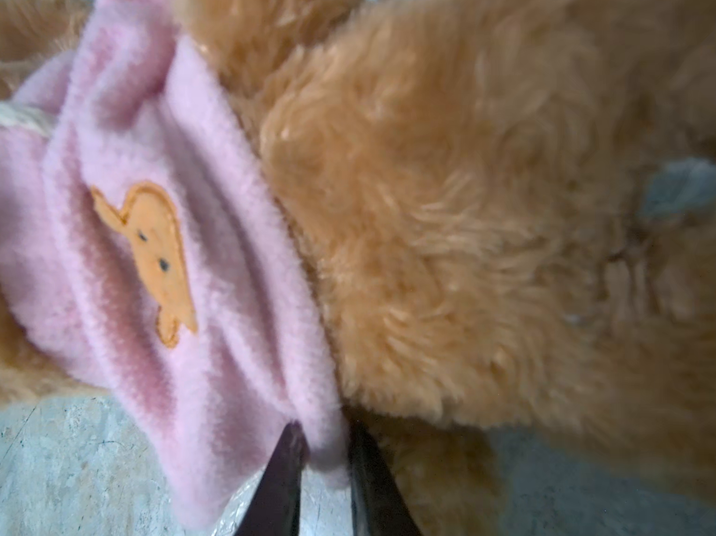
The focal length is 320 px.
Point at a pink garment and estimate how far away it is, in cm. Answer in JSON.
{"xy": [153, 227], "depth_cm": 7.4}
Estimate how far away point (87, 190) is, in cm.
8.0
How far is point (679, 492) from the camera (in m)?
0.09
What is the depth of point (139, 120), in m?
0.07
